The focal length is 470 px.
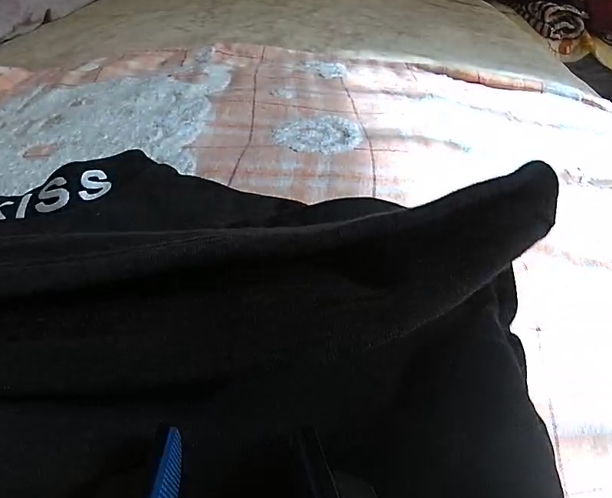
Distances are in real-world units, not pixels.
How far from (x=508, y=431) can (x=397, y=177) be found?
18.5cm

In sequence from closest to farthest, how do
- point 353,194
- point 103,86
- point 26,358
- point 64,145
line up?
1. point 26,358
2. point 353,194
3. point 64,145
4. point 103,86

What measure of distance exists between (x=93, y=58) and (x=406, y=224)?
52.7 cm

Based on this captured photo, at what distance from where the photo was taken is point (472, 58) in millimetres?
549

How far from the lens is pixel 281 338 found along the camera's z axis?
0.135 metres

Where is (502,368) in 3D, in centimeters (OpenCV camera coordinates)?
(6.3, 3.5, 13.6)

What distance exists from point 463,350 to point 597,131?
400 mm

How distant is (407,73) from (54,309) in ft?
1.407

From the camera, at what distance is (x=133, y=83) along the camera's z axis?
15.53 inches

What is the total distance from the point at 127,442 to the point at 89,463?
0.50 inches

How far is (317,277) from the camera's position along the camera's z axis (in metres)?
0.136

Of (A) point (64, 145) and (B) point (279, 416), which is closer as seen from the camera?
(B) point (279, 416)

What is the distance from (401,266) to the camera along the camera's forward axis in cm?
13.0

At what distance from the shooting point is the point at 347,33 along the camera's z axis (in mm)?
595

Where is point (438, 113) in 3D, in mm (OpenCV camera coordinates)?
(113, -116, 376)

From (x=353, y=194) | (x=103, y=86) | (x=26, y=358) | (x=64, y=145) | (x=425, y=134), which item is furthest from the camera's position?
(x=103, y=86)

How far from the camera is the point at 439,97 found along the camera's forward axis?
1.335 ft

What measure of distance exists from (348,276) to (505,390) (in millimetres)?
60

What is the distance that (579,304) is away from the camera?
0.663 feet

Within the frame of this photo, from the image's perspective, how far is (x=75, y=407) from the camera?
122 mm

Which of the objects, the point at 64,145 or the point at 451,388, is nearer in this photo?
the point at 451,388

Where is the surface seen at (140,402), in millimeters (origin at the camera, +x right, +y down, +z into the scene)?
(-48, 44, 126)

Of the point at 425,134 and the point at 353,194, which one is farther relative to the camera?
the point at 425,134
